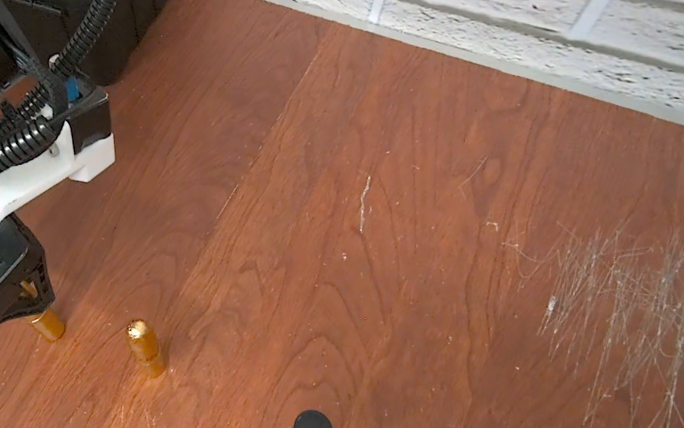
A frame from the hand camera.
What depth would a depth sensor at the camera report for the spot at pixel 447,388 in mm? 375 mm.
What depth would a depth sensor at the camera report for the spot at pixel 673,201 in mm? 485 mm.
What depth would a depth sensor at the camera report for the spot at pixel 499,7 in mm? 537 mm.
